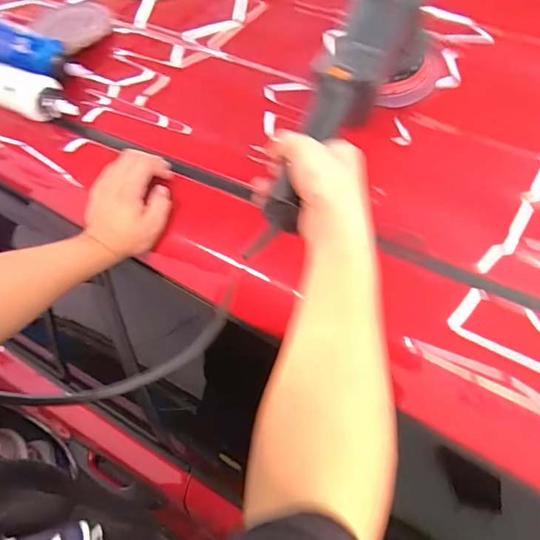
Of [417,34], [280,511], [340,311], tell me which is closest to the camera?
[280,511]

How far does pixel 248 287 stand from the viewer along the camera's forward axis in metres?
0.67

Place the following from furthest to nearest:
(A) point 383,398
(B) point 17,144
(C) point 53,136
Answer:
1. (B) point 17,144
2. (C) point 53,136
3. (A) point 383,398

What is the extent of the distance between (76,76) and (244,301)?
1.422 feet

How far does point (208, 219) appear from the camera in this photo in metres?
0.59

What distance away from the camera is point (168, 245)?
61.4 centimetres

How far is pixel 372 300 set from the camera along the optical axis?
1.082 feet

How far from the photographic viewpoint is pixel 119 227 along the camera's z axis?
556 millimetres

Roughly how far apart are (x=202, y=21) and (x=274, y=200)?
1948mm

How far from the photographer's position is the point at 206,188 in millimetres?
587

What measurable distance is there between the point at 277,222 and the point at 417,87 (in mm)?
332

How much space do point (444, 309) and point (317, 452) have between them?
0.30 m

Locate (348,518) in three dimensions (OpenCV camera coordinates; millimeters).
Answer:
(42, 134, 255)

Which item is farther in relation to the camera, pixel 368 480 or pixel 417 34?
pixel 417 34

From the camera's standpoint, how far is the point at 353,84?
439 mm

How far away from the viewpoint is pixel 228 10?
6.342 ft

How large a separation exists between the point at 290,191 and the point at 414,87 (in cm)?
32.3

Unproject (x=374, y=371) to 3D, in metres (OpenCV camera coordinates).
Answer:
(0.067, 0.065, 0.299)

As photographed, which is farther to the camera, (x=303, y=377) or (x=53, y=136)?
(x=53, y=136)

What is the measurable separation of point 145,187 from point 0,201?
0.33 meters

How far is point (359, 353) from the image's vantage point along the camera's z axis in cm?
31.0

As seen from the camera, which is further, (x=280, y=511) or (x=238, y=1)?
(x=238, y=1)

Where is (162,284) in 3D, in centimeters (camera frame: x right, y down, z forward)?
(-26.6, 3.6, 114.7)
